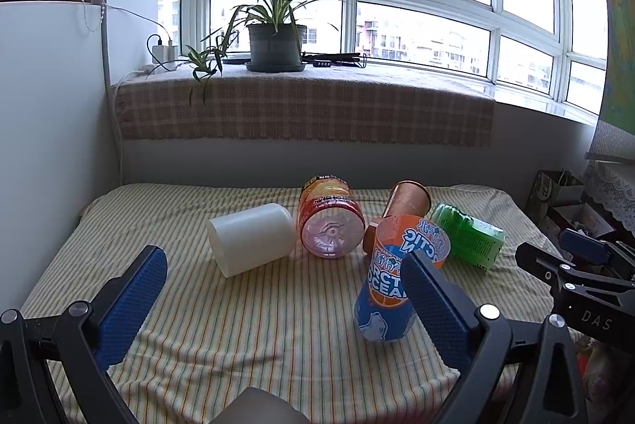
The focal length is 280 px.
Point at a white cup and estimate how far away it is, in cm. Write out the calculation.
Location: (247, 239)
Opposite edges: (245, 210), (260, 265)
Size in the image = √((260 - 245)² + (265 - 210)²) = 57 px
True size ≈ 6.8 cm
Depth = focal length · true size / size in the image = 280 · 6.8 / 57 = 33.4 cm
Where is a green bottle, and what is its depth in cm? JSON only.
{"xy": [477, 241], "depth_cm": 31.1}
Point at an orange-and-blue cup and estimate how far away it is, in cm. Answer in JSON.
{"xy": [385, 314], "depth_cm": 21.5}
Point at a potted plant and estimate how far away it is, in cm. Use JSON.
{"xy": [275, 43], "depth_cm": 61.8}
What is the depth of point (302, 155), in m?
0.620
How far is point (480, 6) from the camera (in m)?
1.105
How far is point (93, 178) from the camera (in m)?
0.528
